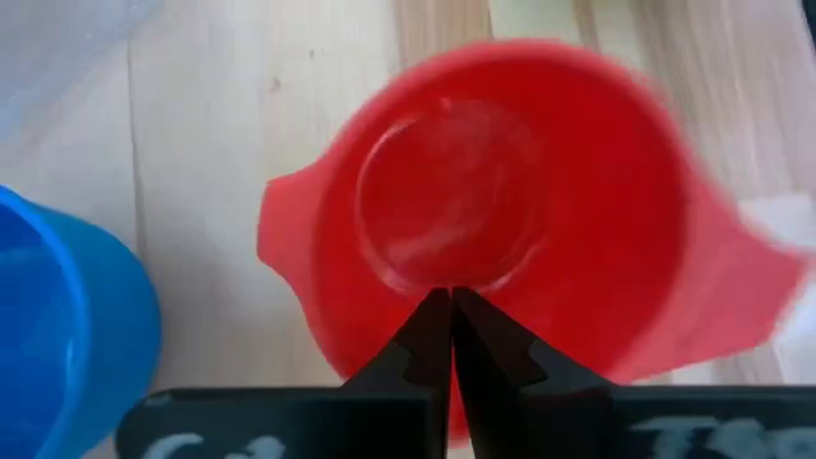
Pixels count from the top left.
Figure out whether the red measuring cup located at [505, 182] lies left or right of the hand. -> right
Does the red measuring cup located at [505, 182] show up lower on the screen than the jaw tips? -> no
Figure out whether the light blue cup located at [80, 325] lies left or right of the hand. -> left
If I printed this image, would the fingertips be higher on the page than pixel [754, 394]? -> yes
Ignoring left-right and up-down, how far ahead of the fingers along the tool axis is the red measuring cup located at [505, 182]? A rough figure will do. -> 0.04 m
